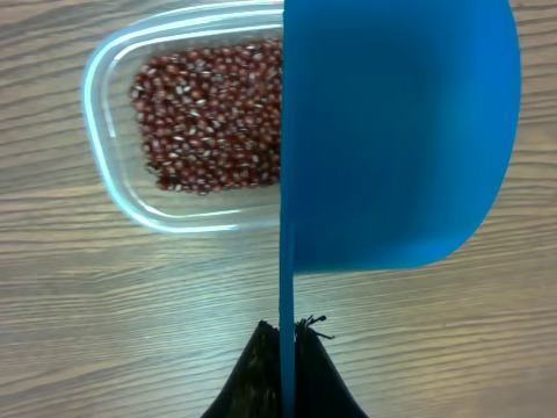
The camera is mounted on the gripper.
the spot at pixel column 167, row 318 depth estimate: 13.0 in
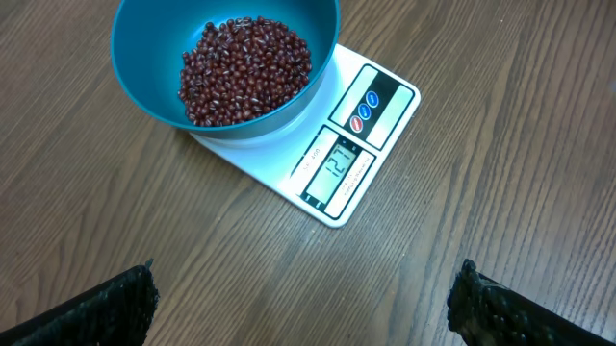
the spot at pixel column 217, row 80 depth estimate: 10.3 in
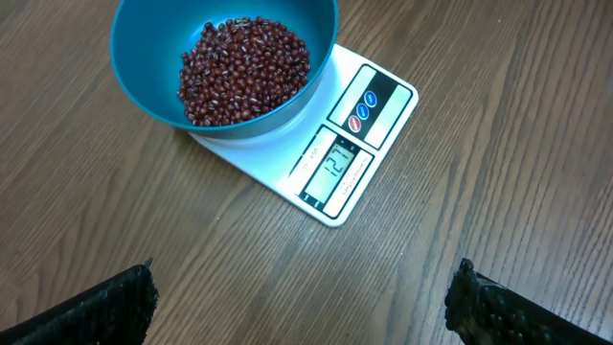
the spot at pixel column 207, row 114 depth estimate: 10.1 in
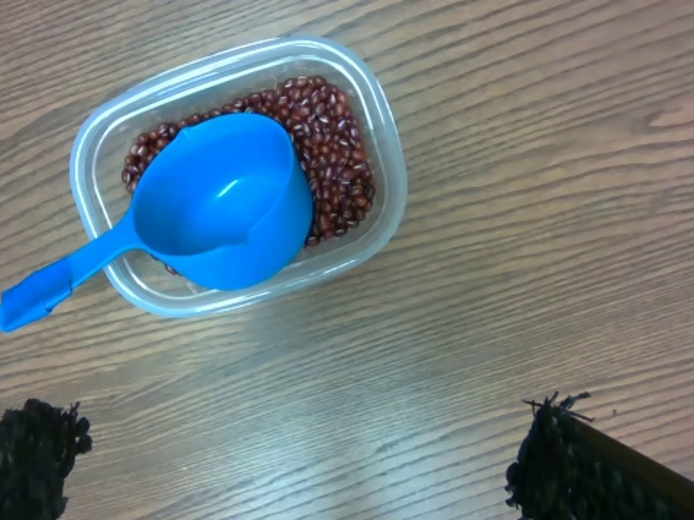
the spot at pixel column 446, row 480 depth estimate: 13.6 in
